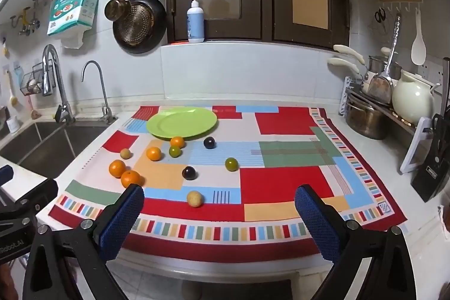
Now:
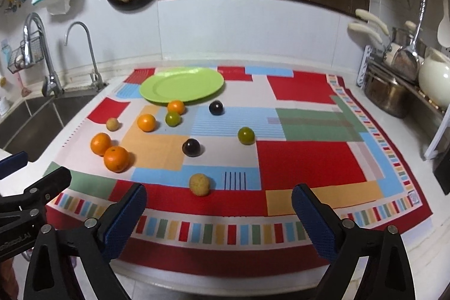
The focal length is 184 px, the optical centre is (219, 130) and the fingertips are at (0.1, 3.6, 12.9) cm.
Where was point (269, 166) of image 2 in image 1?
[248, 186]
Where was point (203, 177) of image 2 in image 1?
[197, 193]
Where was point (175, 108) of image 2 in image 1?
[176, 143]
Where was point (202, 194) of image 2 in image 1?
[196, 205]
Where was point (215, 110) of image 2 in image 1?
[209, 144]
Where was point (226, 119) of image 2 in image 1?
[217, 151]
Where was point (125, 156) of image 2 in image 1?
[138, 178]
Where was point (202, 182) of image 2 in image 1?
[196, 197]
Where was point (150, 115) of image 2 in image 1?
[156, 147]
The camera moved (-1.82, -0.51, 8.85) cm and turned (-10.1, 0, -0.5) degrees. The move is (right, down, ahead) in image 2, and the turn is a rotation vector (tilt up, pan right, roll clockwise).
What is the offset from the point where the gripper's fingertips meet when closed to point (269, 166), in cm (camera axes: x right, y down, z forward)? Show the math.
Same point in image 1: (248, 186)
Lens distortion: small
With the camera's turn undone = (248, 186) rotated by (10.1, 0, 0.5) degrees = (247, 152)
Parallax in x = 247 − 269 = -22 px
Pixels from centre = 247 − 219 = 28 px
Depth = (focal length × move right − pixels from centre × move ahead) / parallax = (184 × (-1.82) − 28 × 8.85) / (-22) = (-334.88 − 247.8) / (-22) = -582.68 / (-22) = 26.5 cm
Right of the camera ≈ 7.5 cm
Down from the camera ≈ 5.4 cm
From the fingertips = (right, down, depth) − fingertips = (7.5, 5.4, 26.5) − (0.1, 3.6, 12.9) = (7.4, 1.8, 13.6) cm
Is that point where the fingertips would close? no
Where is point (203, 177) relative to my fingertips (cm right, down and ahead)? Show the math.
Same point in image 1: (197, 193)
Lens distortion: too large to triangulate
Depth by eye ≈ 21.6 cm
Right of the camera ≈ -1.9 cm
Down from the camera ≈ 5.7 cm
From the fingertips = (right, down, depth) − fingertips = (-1.9, 5.7, 21.6) − (0.1, 3.6, 12.9) = (-2.0, 2.1, 8.7) cm
Is that point where the fingertips would close? no
